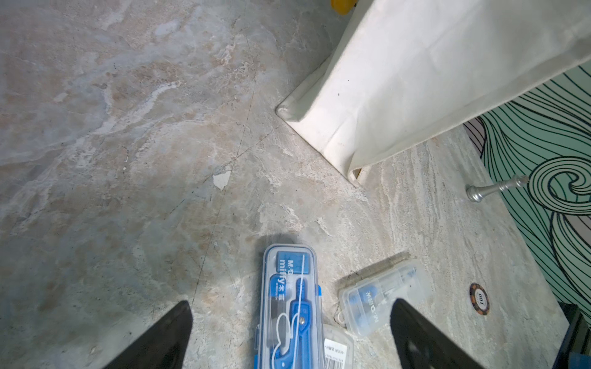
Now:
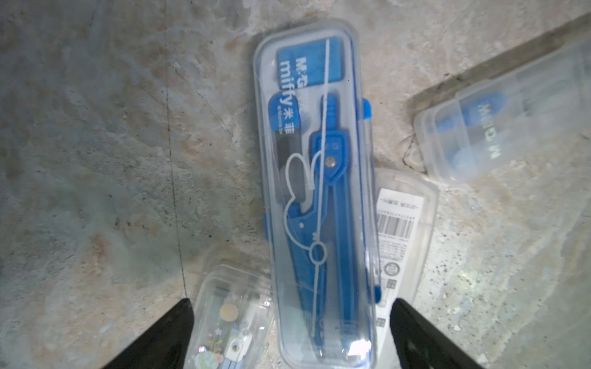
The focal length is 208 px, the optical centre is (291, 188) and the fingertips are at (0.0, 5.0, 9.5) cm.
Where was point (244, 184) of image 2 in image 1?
[238, 329]
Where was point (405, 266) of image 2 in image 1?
out of view
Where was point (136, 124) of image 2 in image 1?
[176, 276]
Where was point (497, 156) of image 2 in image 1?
[377, 321]
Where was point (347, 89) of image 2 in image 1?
[311, 279]
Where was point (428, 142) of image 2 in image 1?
[346, 309]
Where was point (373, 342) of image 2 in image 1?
out of view
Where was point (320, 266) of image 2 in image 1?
out of view
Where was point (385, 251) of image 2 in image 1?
out of view
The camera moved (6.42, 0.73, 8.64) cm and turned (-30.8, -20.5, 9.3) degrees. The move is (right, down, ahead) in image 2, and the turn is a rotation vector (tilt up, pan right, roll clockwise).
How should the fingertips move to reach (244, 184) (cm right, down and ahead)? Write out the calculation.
In image 1: (238, 329)
Lens distortion: small
With the camera's turn undone = (238, 329) rotated by (30.8, 20.5, -9.3) degrees = (329, 199)
Parallax in x = 329 - 244 = 85 px
Pixels from centre = 329 - 291 = 38 px
Depth = (focal length * move right - pixels from centre * move ahead) / parallax = (208 * 6.42 - 38 * 8.64) / 85 = (1335.36 - 328.32) / 85 = 1007.04 / 85 = 11.8 cm
Right of the camera = (x - centre x) * depth / focal length = (244 - 291) * 11.8 / 208 = -2.7 cm
Down from the camera = (y - centre y) * depth / focal length = (184 - 188) * 11.8 / 208 = -0.2 cm
Offset = (right, down, depth) - fingertips = (-2.7, -0.2, 11.8) - (0.0, 5.0, 9.5) = (-2.7, -5.2, 2.3) cm
Would closing now pinch that exact spot? no
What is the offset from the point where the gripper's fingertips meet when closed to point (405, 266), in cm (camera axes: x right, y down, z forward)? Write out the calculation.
In image 1: out of view, so can't triangulate
Depth ≈ 11.2 cm
Right of the camera ≈ 6.2 cm
Down from the camera ≈ 4.0 cm
Offset = (right, down, depth) - fingertips = (6.2, 4.0, 11.2) - (0.0, 5.0, 9.5) = (6.2, -1.0, 1.7) cm
Would closing now pinch that exact spot? no
